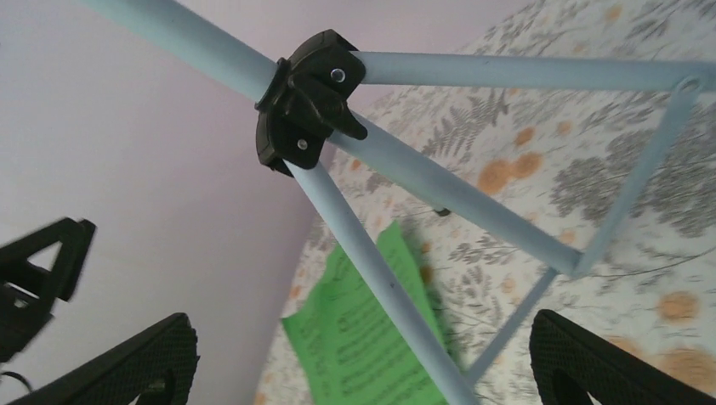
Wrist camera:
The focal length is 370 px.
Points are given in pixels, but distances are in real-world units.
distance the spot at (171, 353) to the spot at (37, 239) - 258 mm.
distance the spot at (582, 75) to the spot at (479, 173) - 285 mm.
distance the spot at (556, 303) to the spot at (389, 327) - 212 mm.
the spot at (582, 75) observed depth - 158 mm.
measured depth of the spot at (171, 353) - 84 mm.
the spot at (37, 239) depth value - 261 mm.
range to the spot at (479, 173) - 439 mm.
